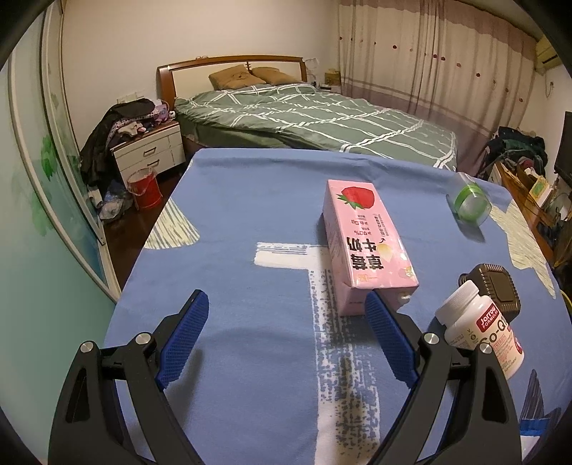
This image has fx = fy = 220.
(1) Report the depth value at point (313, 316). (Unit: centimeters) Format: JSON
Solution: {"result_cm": 14.6}
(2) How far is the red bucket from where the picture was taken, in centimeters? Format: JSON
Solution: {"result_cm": 129.7}
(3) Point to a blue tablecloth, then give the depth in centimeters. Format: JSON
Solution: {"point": [250, 215], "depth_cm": 22.0}
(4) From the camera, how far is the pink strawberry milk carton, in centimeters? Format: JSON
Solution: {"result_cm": 14.5}
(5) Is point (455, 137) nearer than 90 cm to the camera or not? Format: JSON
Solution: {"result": false}
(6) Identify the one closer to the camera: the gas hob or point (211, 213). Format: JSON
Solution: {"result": null}
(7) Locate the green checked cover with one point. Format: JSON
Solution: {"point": [322, 122]}
